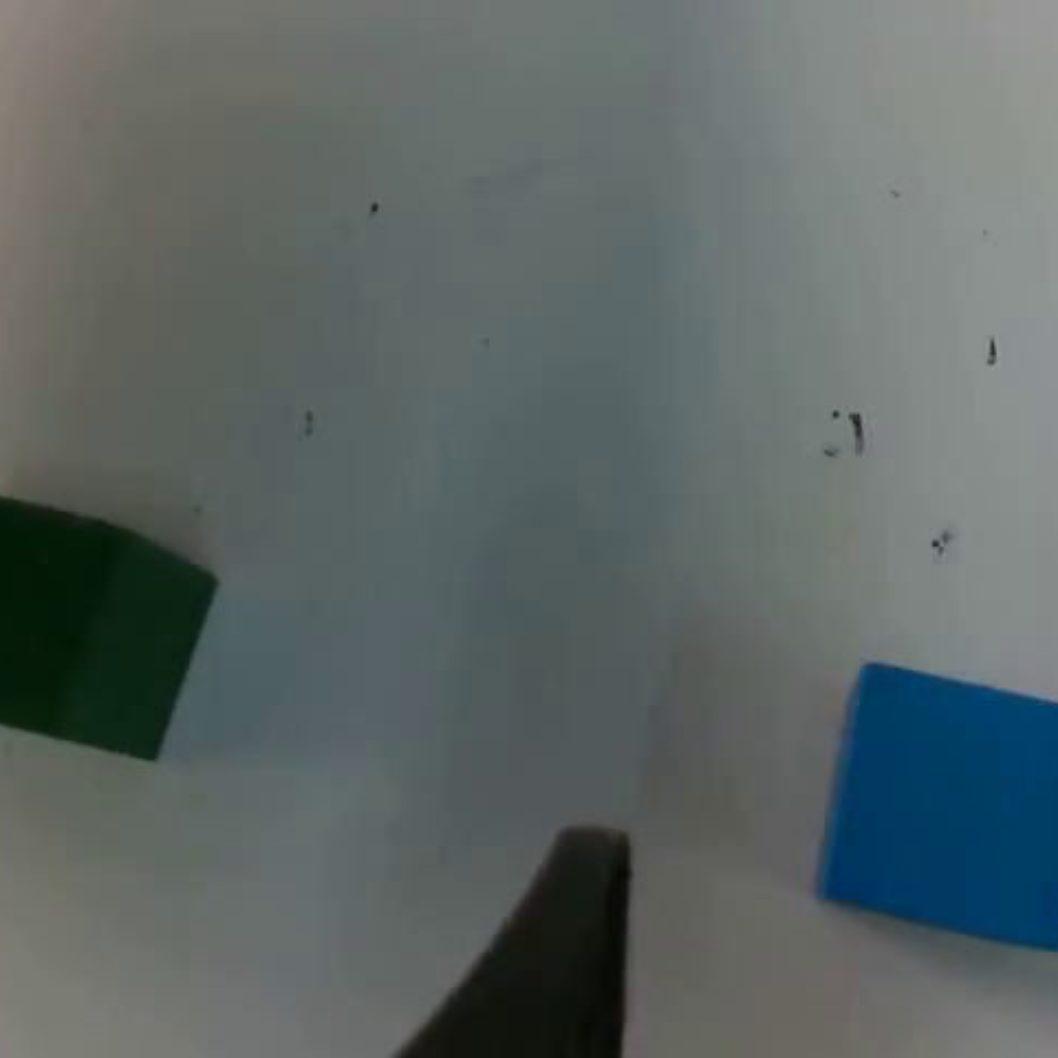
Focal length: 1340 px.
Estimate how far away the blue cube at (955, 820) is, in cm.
27.4
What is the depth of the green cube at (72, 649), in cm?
29.5
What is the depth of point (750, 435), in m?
0.354
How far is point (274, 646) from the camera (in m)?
0.347
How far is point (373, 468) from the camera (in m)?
0.358
